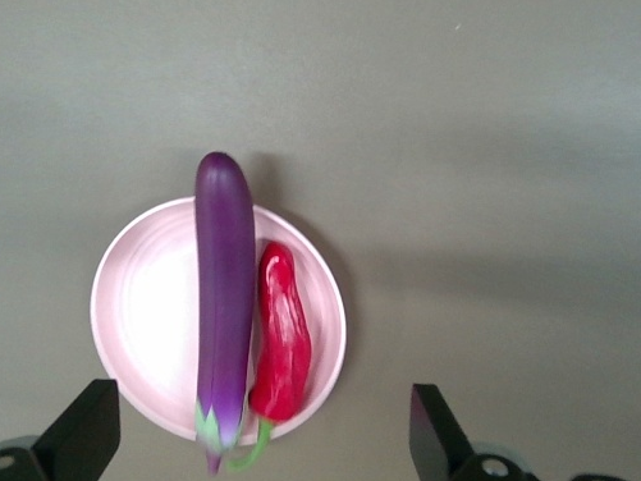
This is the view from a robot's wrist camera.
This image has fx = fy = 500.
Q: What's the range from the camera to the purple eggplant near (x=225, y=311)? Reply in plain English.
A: 333mm or so.
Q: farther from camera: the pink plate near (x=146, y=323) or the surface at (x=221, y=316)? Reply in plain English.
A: Looks like the pink plate near (x=146, y=323).
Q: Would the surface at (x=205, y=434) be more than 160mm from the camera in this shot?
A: Yes.
